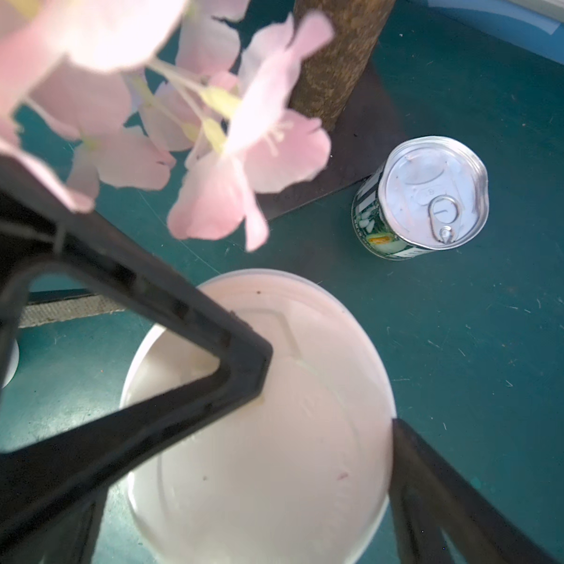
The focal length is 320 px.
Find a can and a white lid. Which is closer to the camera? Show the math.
Can: pixel (419, 204), depth ≈ 21.8 cm
White lid: pixel (269, 488), depth ≈ 9.3 cm
Depths: 9.3 < 21.8
Closer: white lid
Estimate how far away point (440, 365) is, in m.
0.262
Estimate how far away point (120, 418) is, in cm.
6.6
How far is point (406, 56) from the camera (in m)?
0.293
